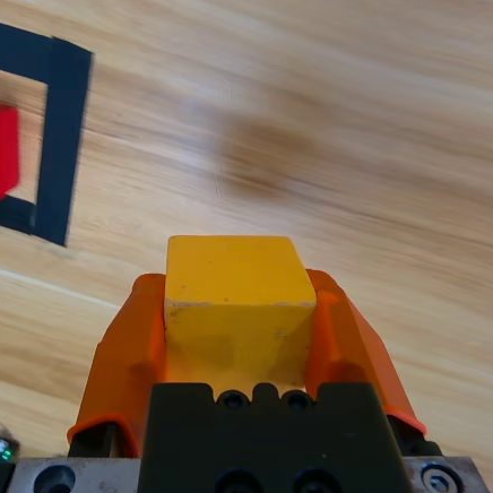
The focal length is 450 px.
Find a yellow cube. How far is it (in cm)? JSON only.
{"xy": [239, 292], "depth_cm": 12.3}
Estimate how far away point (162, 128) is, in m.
0.207
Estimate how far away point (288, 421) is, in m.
0.074
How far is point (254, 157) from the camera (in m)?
0.209
